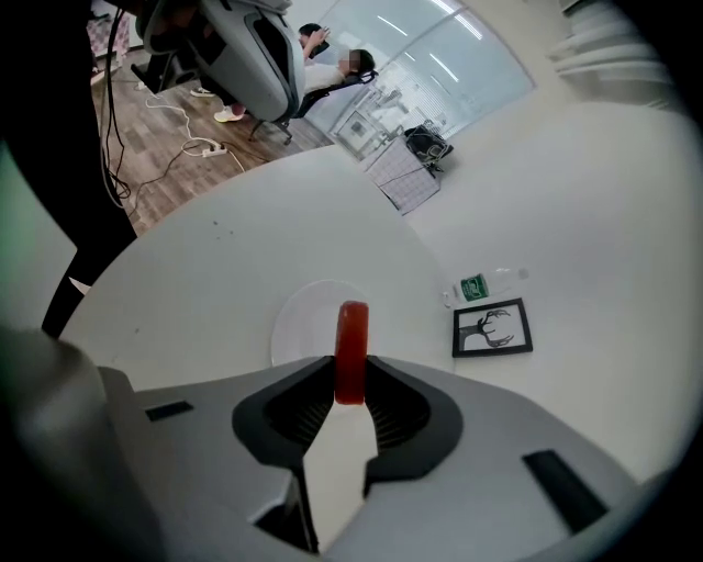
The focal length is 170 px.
**Quick one: how much further out is the surface at (324, 191) than the surface at (277, 348)?**
129 mm.

**How far from the camera would you say the surface at (250, 161) is?**
1013 mm.

**How far from the surface at (393, 210) is the surface at (277, 348)?**
419 mm.

**Depth estimate for the surface at (290, 233), please.**
200 mm.

**From this vantage point, how far off is the surface at (331, 122)?**
1871 mm.

**Which is nearer to us in this shot, the surface at (393, 210) or the surface at (265, 350)?**
The surface at (265, 350).

**If you measured straight from the surface at (331, 122) to the surface at (290, 233) with a ruler, what would you get?**
2727 mm.

**What is the true 3D distance from the surface at (324, 191) to the surface at (265, 350)?**
256 mm.

